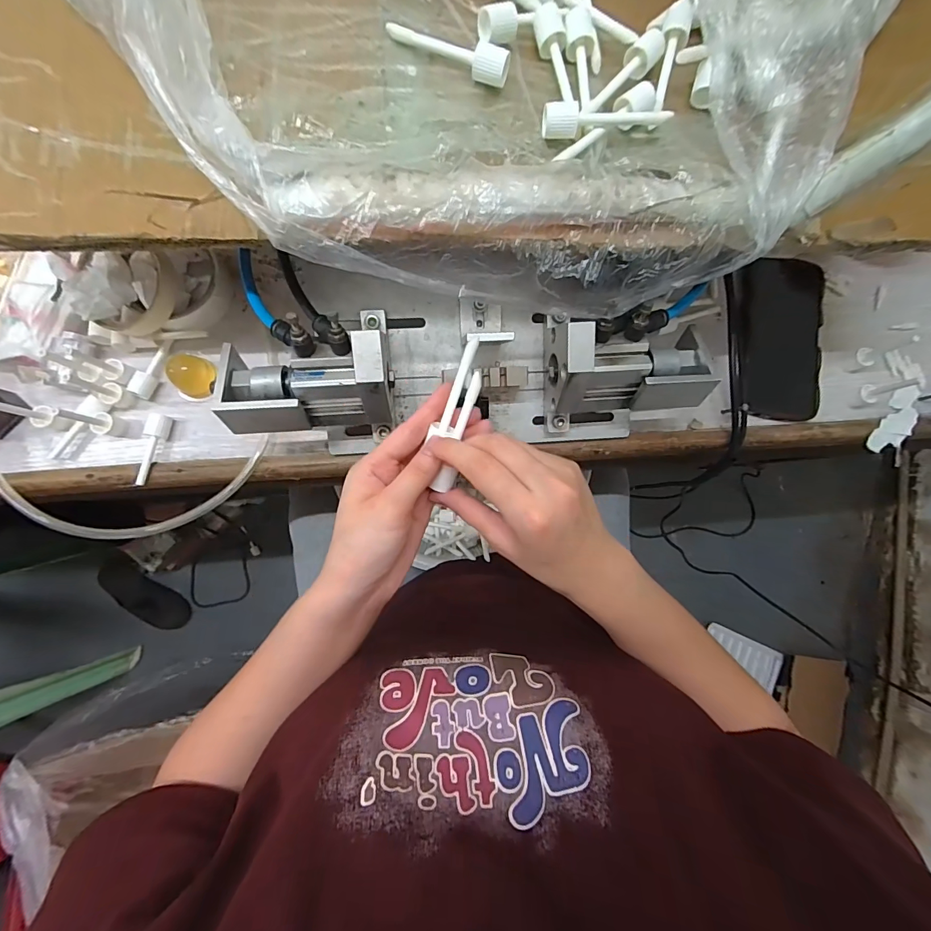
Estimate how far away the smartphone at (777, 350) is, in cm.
42.7
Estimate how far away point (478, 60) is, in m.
0.258
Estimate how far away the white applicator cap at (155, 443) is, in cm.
36.8
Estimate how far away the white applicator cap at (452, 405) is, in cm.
27.2
